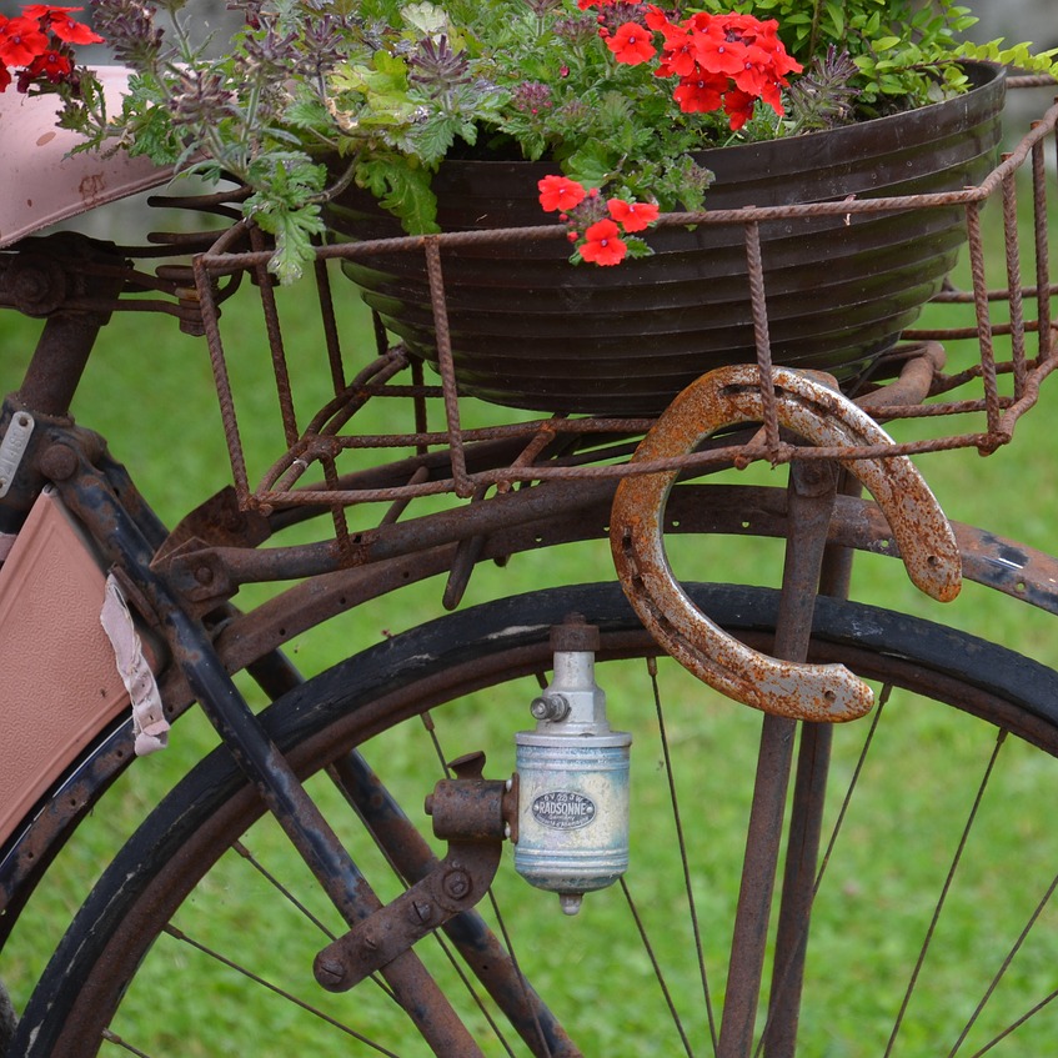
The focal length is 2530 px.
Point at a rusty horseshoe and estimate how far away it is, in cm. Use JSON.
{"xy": [688, 617], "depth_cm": 112.6}
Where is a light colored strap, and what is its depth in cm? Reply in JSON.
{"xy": [135, 672], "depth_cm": 119.3}
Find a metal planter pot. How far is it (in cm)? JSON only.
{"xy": [688, 269], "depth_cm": 106.9}
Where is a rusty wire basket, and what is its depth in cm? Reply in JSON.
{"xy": [520, 447], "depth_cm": 124.7}
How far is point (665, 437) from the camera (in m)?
1.11
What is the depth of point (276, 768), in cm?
118.9
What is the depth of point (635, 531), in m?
1.13
